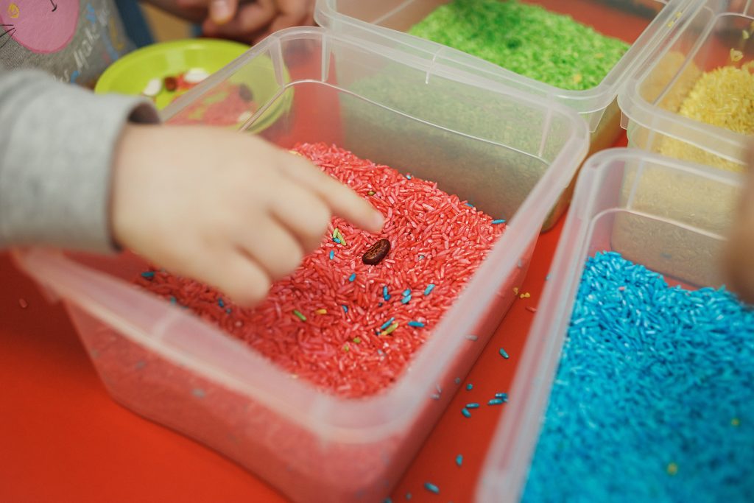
[request] Could you estimate how far the green plastic bowl is from the camera in inches?
[reply] Approx. 25.9 inches.
